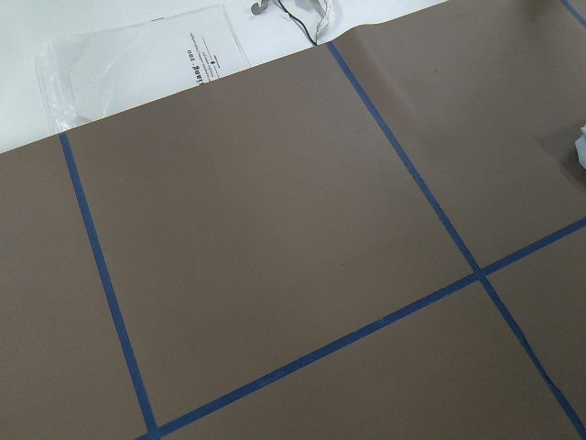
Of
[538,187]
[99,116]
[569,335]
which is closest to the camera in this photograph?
[569,335]

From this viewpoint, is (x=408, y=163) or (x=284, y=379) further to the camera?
(x=408, y=163)

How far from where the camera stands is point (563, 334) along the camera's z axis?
1.576ft

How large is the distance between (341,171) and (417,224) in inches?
4.62

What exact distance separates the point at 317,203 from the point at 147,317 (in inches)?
9.49

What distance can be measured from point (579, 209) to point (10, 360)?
697 millimetres

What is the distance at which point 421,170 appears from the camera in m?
0.561

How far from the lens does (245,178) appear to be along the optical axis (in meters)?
0.550

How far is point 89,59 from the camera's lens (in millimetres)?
743

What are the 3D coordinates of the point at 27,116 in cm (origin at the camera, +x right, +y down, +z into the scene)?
(-43.3, -17.2, 69.3)

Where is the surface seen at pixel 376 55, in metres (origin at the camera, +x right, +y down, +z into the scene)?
(0.126, -0.249, 0.637)

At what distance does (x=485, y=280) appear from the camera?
503mm

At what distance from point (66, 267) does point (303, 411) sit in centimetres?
31.7

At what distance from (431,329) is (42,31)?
0.817 m

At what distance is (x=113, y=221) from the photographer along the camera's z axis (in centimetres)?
52.2

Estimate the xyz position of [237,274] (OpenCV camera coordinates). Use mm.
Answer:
(-65, 62, 499)

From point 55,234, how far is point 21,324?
109 millimetres

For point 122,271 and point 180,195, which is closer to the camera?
point 122,271

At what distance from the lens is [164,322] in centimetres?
47.6

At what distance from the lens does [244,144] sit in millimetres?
569

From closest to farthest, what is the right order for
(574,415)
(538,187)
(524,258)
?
(574,415) < (524,258) < (538,187)

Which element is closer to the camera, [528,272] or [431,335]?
[431,335]

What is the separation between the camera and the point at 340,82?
615mm
